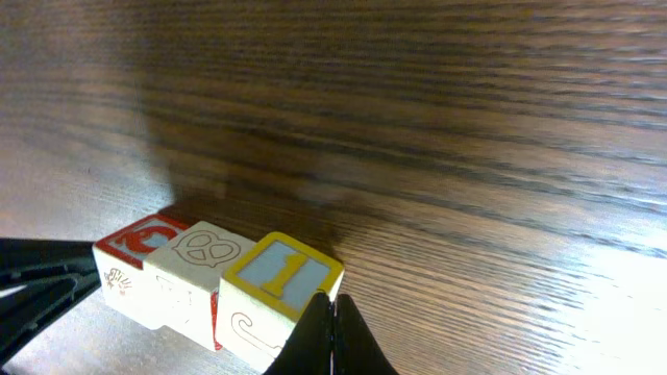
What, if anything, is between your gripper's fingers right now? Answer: A row of three small blocks
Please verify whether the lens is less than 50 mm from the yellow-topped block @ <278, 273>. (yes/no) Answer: no
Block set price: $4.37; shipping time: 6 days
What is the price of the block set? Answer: $4.37
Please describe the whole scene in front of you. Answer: Three small painted blocks sit side by side in a row on a brown wood-grain surface, toward the lower left of the view. One has a red top, one has a pale top with a dark outline drawing, and one has a yellow-bordered top with a number 1. Black gripper fingers reach in at either end of the row, and light reflects off the surface on the right.
